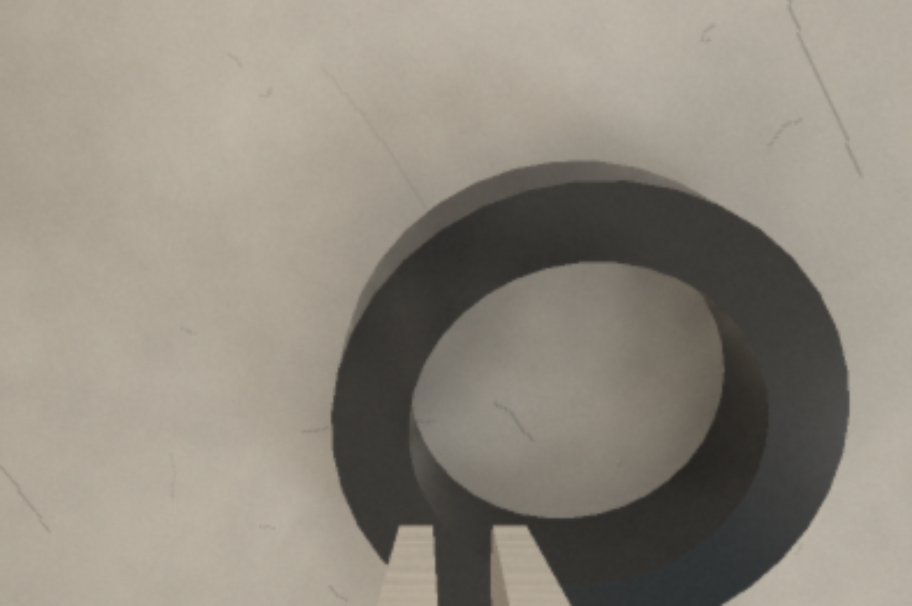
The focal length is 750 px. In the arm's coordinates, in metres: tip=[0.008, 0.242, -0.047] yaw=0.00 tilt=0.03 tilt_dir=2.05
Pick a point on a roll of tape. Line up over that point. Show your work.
Roll of tape: pixel (686, 516)
Where the gripper would land: (450, 421)
Offset right in the image ~ 0.054 m
Offset up in the image ~ -0.016 m
Image right, in the arm's axes = (cos(yaw), sin(yaw)) = (cos(0.00), sin(0.00)) = (1.000, 0.000)
Image up, in the arm's axes = (-sin(yaw), cos(yaw)) = (0.000, 1.000)
Move = offset right * image right + offset up * image up = 0.054 * (1.000, 0.000) + (-0.016) * (0.000, 1.000) = (0.054, -0.016) m
New position = tip + move = (0.008, 0.242) + (0.054, -0.016) = (0.062, 0.226) m
Distance to move = sqrt(0.054**2 + (-0.016)**2) = 0.056 m
Lined up to begin with (within 0.02 m)? 0.056 >= 0.02, so no
